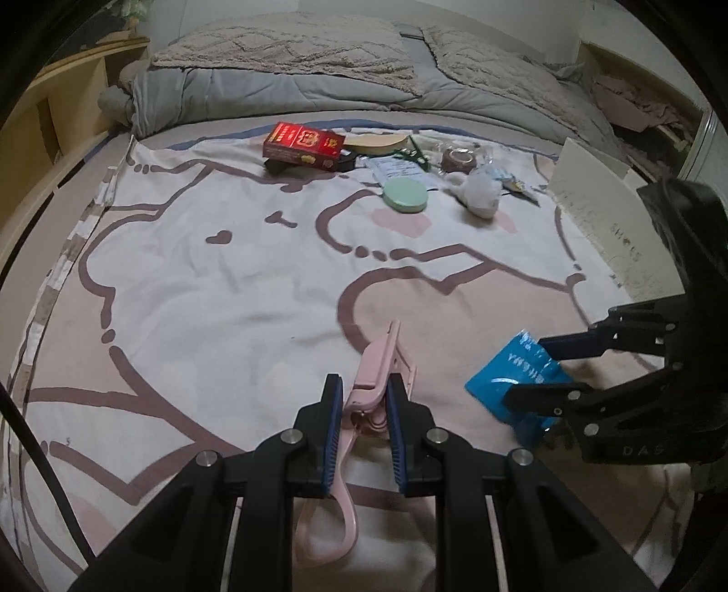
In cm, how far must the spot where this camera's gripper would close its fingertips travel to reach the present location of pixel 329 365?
3.8

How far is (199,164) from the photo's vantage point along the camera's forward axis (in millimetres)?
272

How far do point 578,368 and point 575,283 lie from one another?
110 mm

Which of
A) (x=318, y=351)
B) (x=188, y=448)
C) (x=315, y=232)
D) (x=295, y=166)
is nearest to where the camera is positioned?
(x=188, y=448)

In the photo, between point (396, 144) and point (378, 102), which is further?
point (378, 102)

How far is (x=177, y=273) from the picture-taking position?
188mm

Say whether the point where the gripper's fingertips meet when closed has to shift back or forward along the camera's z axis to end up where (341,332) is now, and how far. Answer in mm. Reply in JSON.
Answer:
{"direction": "forward", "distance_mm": 48}

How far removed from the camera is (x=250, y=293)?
189 millimetres

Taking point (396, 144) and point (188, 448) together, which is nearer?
point (188, 448)

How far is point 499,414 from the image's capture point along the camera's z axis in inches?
5.91

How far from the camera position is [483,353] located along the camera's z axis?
178mm

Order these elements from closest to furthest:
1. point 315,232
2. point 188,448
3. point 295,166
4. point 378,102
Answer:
point 188,448
point 315,232
point 295,166
point 378,102

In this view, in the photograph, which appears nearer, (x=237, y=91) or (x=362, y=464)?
(x=362, y=464)

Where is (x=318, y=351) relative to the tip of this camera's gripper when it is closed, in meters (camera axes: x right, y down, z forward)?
(-0.026, -0.011, 0.039)

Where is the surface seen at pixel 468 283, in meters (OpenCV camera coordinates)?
(0.087, -0.023, 0.215)

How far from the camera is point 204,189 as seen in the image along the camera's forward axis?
0.856ft

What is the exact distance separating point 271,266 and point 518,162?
451 millimetres

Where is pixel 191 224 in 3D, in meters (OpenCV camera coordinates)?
(-0.167, -0.086, 0.227)

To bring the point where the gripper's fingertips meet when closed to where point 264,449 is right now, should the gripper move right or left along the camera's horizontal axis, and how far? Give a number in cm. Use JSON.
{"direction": "left", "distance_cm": 2.8}

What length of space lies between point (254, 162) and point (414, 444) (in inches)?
13.75

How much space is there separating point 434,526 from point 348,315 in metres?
0.14

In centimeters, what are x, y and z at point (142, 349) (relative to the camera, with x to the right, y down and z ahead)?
(-14.8, 2.5, 14.5)

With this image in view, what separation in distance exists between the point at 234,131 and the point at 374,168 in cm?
32.2

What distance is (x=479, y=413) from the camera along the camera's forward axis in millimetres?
152

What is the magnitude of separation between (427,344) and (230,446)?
0.443ft

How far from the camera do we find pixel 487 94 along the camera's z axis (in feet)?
1.88

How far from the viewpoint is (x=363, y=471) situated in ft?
0.42
